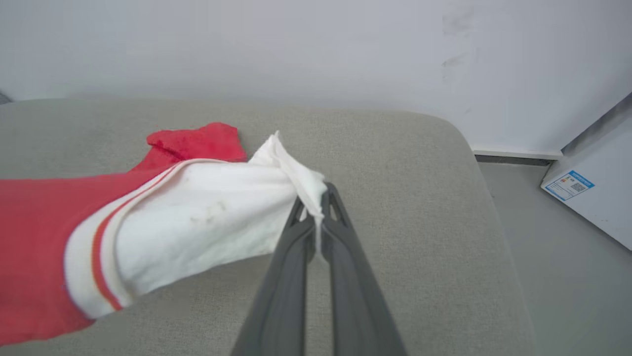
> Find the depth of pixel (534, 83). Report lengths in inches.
About 23 in.
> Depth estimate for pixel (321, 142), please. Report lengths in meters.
About 0.42 m.
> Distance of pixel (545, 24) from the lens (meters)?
About 0.47 m.
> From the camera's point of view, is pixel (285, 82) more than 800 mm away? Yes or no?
No.
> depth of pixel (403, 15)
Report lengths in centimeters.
About 48 cm.
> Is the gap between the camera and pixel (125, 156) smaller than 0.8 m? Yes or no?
Yes.
